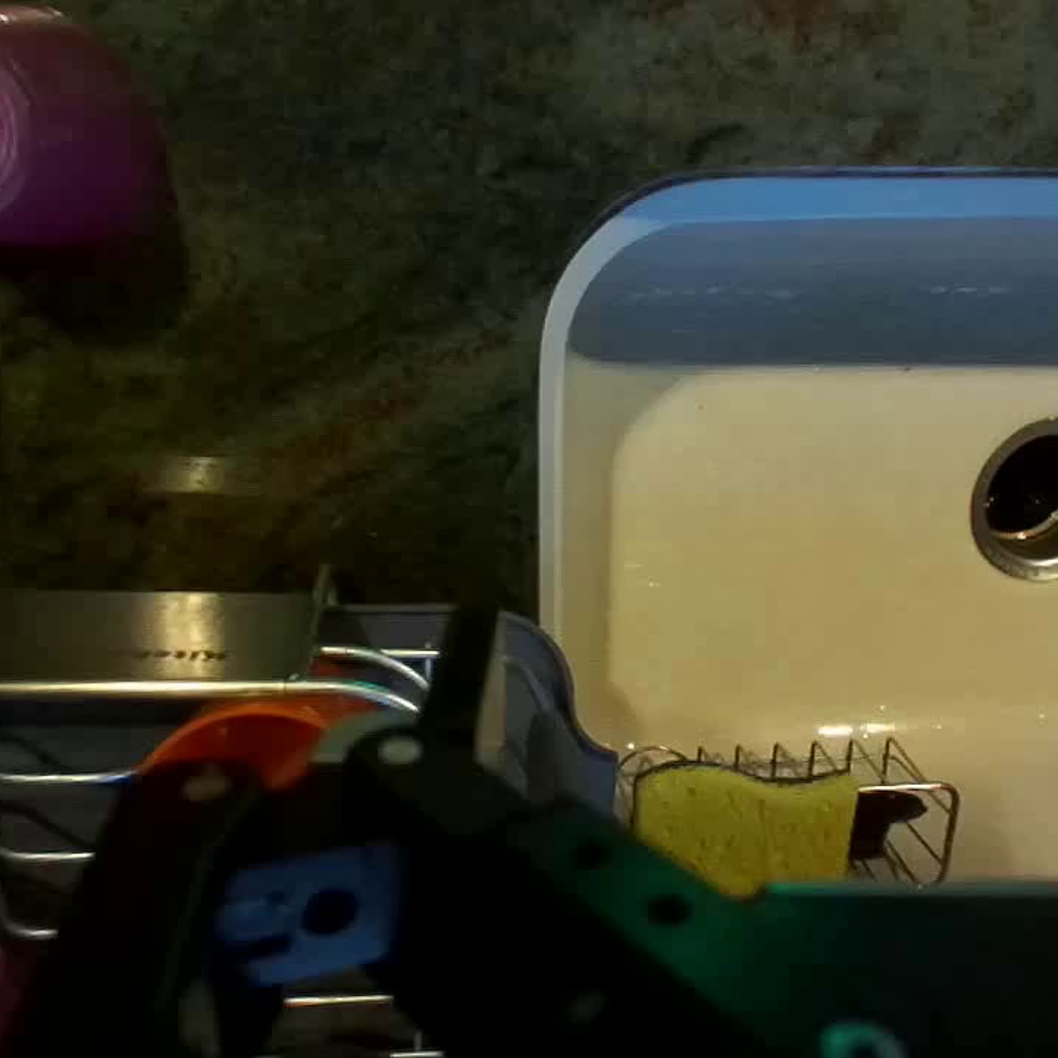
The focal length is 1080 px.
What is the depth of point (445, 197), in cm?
38.6
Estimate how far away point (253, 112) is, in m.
0.368
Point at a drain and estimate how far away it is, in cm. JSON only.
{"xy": [1051, 501], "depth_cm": 72.2}
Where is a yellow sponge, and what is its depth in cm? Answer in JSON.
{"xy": [757, 832], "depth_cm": 57.2}
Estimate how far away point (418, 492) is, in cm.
42.0
